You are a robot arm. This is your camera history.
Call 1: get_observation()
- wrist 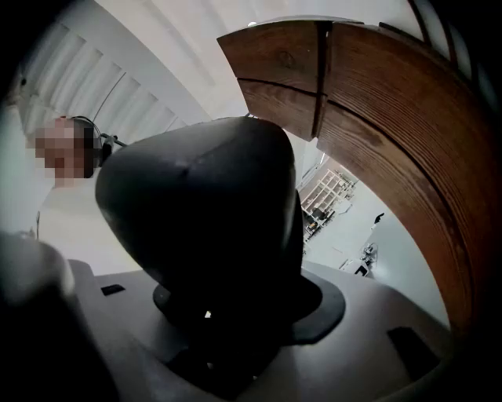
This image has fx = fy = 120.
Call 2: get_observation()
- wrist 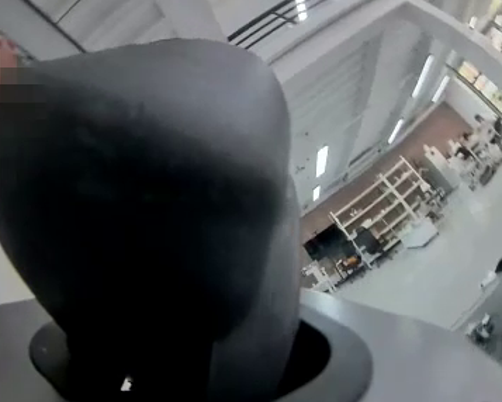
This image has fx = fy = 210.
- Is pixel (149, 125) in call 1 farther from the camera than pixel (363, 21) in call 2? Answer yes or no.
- No
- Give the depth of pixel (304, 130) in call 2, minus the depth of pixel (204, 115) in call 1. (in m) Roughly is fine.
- 2.12 m
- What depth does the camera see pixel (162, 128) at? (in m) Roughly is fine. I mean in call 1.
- 1.05 m
